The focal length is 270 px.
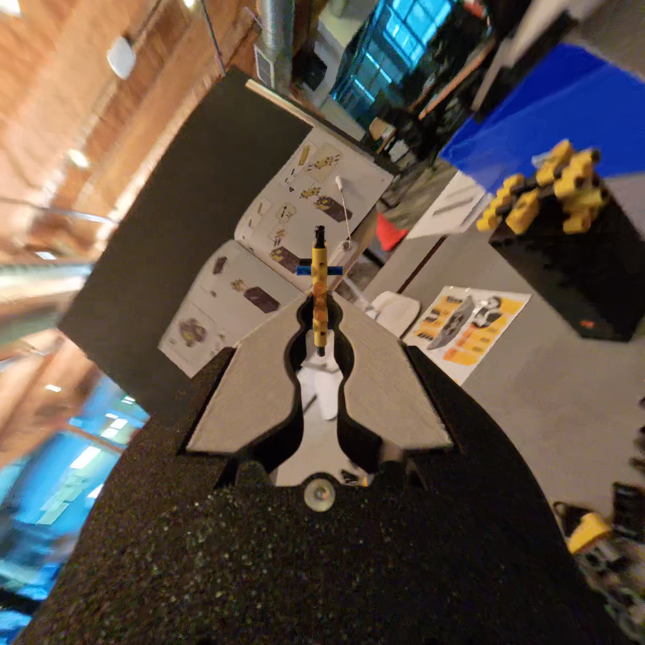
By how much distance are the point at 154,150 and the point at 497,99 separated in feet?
17.190

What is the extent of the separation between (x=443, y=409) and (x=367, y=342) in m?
0.034

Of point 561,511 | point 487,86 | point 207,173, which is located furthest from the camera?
point 207,173

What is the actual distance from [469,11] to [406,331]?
7.947 ft

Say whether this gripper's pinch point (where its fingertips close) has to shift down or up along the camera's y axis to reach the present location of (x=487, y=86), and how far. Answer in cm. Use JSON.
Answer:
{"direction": "up", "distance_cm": 8.0}

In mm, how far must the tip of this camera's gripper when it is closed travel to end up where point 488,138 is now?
300

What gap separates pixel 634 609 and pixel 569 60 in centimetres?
55.9

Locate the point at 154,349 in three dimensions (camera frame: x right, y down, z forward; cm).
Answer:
(-23.3, 3.8, 37.6)

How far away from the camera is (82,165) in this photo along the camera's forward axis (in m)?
3.291

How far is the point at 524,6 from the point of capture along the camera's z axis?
129.8 centimetres

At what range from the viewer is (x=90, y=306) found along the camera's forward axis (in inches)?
15.53

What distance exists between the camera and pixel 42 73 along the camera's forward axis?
234.9 cm

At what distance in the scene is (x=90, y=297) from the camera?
39.4cm

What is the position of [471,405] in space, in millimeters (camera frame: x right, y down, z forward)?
(41, 23, 75)

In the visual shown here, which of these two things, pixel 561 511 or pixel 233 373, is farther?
pixel 561 511

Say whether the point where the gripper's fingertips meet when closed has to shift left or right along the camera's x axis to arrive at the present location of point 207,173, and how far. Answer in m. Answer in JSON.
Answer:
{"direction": "left", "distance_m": 0.155}

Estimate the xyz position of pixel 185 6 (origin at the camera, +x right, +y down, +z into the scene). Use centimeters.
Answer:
(-158.2, -366.4, 313.5)

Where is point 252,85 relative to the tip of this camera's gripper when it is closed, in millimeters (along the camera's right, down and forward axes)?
(-97, -312, 220)

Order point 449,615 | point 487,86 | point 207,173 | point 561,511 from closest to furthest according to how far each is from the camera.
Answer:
1. point 449,615
2. point 487,86
3. point 561,511
4. point 207,173

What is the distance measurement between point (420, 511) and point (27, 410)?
668.1 centimetres

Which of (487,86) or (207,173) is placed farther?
(207,173)

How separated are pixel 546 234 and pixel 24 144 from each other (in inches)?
157.48

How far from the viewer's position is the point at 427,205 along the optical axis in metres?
2.962

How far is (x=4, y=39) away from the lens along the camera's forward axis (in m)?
2.034

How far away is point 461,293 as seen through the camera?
32.8 cm

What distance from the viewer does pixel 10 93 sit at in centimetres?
226.6

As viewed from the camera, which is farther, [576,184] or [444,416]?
[576,184]
